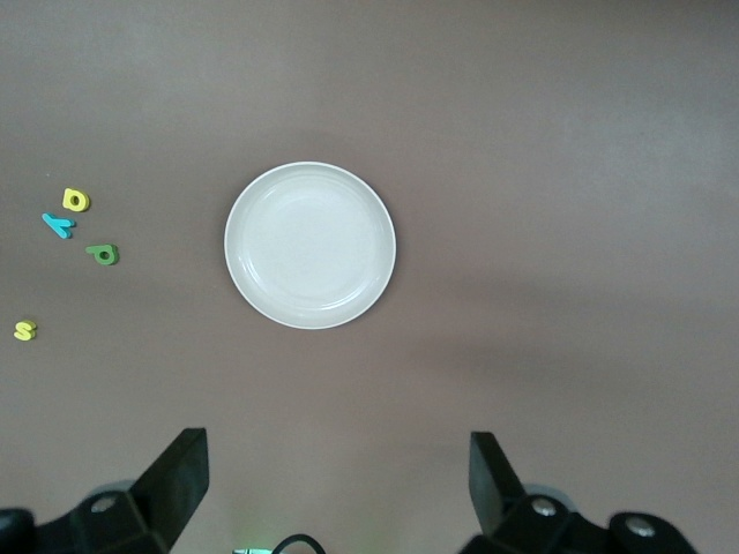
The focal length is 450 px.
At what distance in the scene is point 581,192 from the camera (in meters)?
0.53

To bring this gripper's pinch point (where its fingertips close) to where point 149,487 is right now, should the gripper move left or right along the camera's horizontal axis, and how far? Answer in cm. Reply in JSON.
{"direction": "left", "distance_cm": 4.6}

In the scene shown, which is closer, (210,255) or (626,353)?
(210,255)

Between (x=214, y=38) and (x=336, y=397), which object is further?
(x=336, y=397)

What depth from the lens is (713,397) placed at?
1.970ft

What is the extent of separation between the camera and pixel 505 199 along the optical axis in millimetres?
534

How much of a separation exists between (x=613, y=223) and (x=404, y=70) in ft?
1.02

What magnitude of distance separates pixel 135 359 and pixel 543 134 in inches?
22.87

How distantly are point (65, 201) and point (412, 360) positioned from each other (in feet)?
1.52

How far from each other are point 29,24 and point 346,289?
0.45 metres

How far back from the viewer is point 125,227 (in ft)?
1.76

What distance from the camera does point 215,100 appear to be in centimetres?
50.2

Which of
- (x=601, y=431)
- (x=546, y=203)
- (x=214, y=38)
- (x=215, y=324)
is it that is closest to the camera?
(x=214, y=38)

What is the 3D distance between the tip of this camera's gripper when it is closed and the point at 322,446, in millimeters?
486

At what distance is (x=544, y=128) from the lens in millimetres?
515

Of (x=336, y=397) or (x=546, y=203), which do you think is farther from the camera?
(x=336, y=397)

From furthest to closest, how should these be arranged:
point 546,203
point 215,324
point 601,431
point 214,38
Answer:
point 601,431
point 215,324
point 546,203
point 214,38

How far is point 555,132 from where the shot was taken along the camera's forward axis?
20.31 inches

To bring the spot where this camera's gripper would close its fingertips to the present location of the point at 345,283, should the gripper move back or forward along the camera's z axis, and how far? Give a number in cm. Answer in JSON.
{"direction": "forward", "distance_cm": 39.0}

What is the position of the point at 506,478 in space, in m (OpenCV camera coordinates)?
(0.035, 0.053, 0.117)

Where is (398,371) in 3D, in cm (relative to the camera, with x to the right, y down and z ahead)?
(3.5, 12.1, 58.7)

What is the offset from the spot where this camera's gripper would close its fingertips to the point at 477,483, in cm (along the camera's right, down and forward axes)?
(4.3, 0.4, -2.6)

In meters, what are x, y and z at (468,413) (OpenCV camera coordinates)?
(0.129, 0.183, 0.603)

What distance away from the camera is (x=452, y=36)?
489 millimetres

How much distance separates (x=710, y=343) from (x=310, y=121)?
0.58 m

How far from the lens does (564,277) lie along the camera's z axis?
0.56 meters

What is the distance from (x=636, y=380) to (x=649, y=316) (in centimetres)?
9.0
